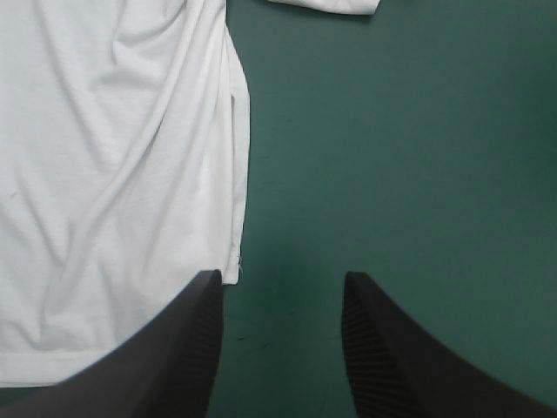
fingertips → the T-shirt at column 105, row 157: 27.3 cm.
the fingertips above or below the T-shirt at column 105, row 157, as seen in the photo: Below.
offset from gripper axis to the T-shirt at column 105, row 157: Left: 14.1 cm; down: 2.6 cm.
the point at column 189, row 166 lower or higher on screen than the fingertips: Higher.
